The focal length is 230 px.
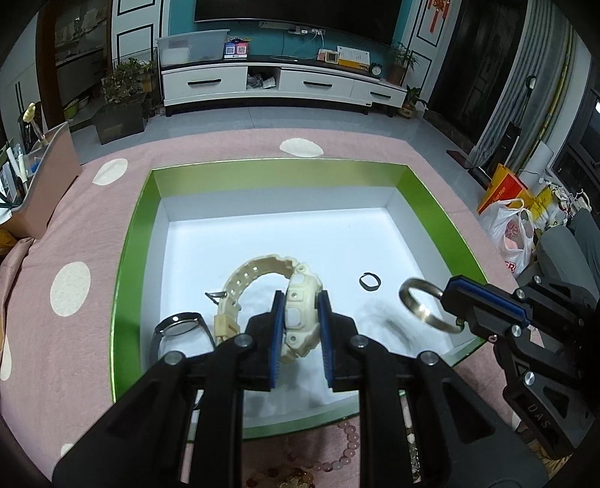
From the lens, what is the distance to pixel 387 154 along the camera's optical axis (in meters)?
0.411

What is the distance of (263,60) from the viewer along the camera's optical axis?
1239 millimetres

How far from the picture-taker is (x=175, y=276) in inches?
7.49

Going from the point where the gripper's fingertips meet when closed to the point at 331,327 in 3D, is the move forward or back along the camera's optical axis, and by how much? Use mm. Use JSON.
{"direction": "back", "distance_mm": 41}

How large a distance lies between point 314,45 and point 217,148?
185.1 cm

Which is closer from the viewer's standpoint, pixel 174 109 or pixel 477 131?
pixel 174 109

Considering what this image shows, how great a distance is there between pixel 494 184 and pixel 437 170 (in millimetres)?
464

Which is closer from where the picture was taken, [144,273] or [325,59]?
[144,273]

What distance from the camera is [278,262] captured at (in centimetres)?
13.6

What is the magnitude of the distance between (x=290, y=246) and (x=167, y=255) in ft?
0.414

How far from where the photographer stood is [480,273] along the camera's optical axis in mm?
157

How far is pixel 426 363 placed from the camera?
0.061m

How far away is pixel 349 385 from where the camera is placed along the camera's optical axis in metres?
0.065

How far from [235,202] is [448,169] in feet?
5.892

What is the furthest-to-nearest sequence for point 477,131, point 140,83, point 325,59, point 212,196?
point 477,131 > point 325,59 > point 140,83 > point 212,196

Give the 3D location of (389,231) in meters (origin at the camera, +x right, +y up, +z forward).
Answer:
(0.110, 0.009, 0.271)

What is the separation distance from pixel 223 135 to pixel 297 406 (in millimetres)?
396

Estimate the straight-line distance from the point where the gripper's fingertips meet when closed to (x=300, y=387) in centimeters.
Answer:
8.2

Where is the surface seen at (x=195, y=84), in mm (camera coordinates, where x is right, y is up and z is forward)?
(-715, 1052, 1199)

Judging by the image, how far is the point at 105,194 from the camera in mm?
239

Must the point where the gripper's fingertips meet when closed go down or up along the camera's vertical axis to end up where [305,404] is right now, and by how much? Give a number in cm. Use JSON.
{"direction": "down", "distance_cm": 9.2}

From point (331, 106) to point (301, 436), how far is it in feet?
6.647

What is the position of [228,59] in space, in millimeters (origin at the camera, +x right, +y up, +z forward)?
(-491, 1228, 1182)

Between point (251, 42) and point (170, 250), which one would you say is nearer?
point (170, 250)

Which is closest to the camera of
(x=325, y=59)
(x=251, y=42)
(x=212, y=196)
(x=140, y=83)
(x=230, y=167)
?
(x=230, y=167)

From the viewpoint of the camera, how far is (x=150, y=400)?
0.046 m

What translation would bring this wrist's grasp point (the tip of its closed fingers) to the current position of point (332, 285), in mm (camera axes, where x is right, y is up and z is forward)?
(30, -10, 83)
